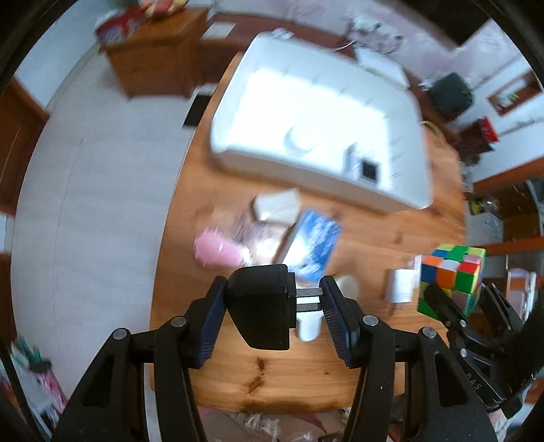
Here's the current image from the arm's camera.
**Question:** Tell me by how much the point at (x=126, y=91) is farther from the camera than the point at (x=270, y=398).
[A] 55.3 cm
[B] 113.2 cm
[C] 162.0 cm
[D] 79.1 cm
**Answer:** [A]

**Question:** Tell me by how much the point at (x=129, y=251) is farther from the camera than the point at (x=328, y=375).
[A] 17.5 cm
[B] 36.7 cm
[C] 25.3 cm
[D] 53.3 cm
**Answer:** [D]

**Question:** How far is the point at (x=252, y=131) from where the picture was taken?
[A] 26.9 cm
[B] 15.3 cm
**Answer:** [A]

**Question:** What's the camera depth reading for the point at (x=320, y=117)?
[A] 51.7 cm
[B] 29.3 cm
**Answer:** [B]

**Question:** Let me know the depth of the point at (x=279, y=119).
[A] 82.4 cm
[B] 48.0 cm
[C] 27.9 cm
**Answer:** [C]

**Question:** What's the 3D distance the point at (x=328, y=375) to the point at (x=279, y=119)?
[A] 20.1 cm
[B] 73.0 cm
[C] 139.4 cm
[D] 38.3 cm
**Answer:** [D]

